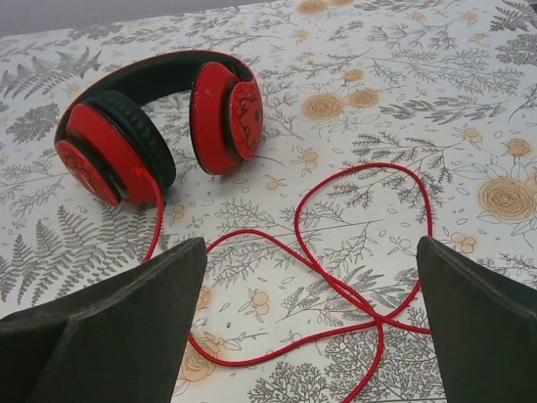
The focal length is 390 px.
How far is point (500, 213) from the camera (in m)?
0.275
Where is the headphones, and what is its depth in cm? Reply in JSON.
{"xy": [108, 139], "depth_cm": 25.7}
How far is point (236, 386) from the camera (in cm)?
22.4
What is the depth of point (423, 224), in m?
0.277
